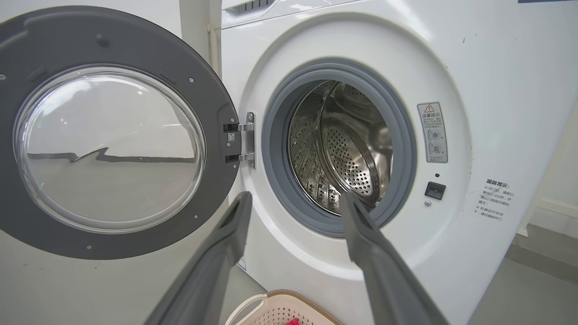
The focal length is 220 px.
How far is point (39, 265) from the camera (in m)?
0.645
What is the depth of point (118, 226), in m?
0.417
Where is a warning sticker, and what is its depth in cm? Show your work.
Position in the image: (432, 132)
Edge pixels: (428, 103), (438, 162)
Span in pixels = sqrt((438 - 428)^2 + (162 - 103)^2) = 60 px
Physical span: about 7.9 cm
Distance from the camera = focal length * physical span / span in pixels = 220 * 7.9 / 60 = 29.0 cm
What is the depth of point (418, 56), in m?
0.271
